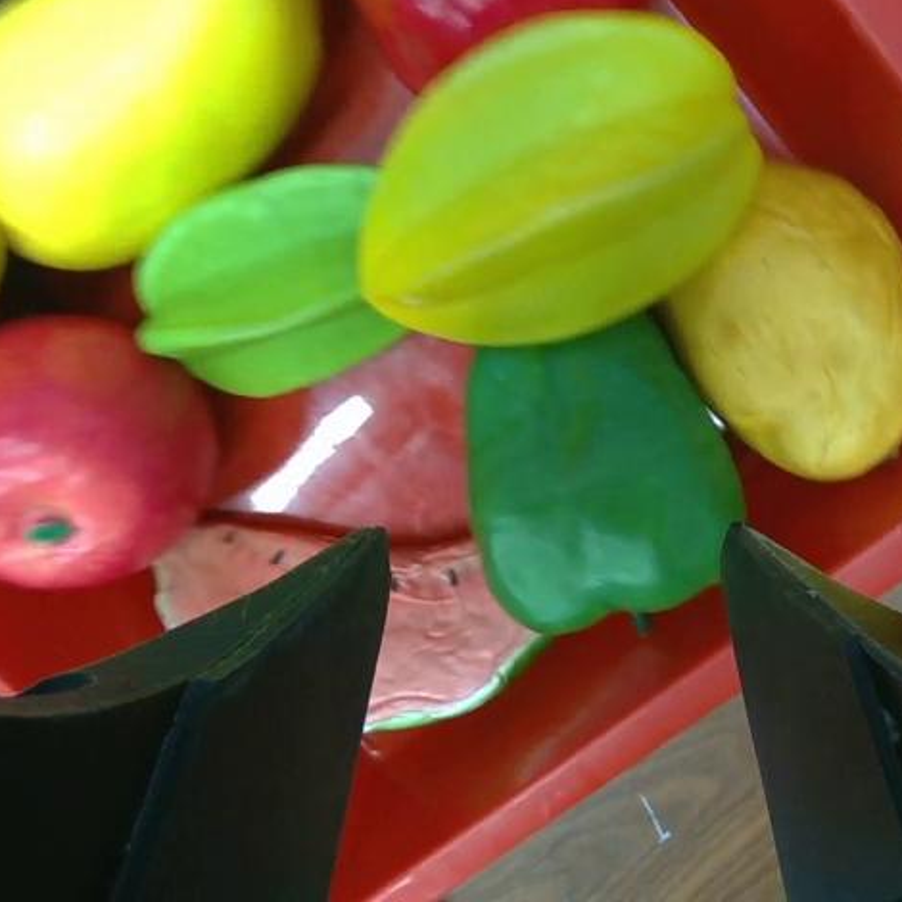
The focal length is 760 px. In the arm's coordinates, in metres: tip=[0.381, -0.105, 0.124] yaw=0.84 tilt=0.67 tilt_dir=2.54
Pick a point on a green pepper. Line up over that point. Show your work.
Green pepper: pixel (607, 498)
Spot straight below the gripper: (570, 493)
Gap right in the picture ≈ 0.009 m
Gap up in the picture ≈ -0.001 m
Picture right, in the arm's axes = (cos(yaw), sin(yaw)) = (cos(0.84), sin(0.84)) = (0.667, 0.745)
Picture up, in the arm's axes = (-sin(yaw), cos(yaw)) = (-0.745, 0.667)
Move = gap right * picture right + gap up * picture up = 0.009 * (0.667, 0.745) + (-0.001) * (-0.745, 0.667) = (0.007, 0.006) m
Goal = tip + move = (0.381, -0.105) + (0.007, 0.006) = (0.388, -0.099) m
Length of the move = sqrt(0.007^2 + 0.006^2) = 0.009 m
Lined up before moving (within 0.02 m)? 0.009 < 0.02, so yes
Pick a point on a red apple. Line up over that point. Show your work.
Red apple: pixel (73, 440)
Spot straight below the gripper: (570, 493)
Gap right in the picture ≈ -0.129 m
Gap up in the picture ≈ 0.011 m
Picture right, in the arm's axes = (cos(yaw), sin(yaw)) = (cos(0.84), sin(0.84)) = (0.667, 0.745)
Picture up, in the arm's axes = (-sin(yaw), cos(yaw)) = (-0.745, 0.667)
Move = gap right * picture right + gap up * picture up = -0.129 * (0.667, 0.745) + 0.011 * (-0.745, 0.667) = (-0.094, -0.089) m
Goal = tip + move = (0.381, -0.105) + (-0.094, -0.089) = (0.287, -0.194) m
Length of the move = sqrt((-0.094)^2 + (-0.089)^2) = 0.129 m
Lined up before moving (within 0.02 m)? 0.129 >= 0.02, so no
